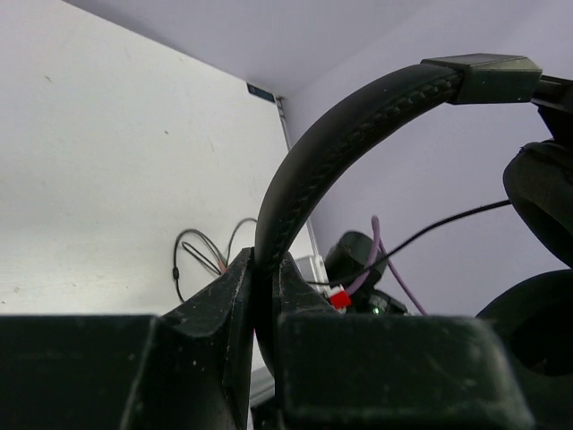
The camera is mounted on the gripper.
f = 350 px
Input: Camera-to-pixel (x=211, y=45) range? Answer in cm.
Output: approximately 79.7cm
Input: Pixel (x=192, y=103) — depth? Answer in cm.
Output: approximately 76.1cm
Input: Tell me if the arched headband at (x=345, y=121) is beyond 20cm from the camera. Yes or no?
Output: no
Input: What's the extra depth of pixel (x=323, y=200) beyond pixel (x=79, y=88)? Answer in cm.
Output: approximately 41.0cm
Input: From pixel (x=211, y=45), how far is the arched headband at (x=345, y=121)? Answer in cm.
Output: approximately 80.9cm
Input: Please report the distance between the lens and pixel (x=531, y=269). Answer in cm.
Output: approximately 68.3cm
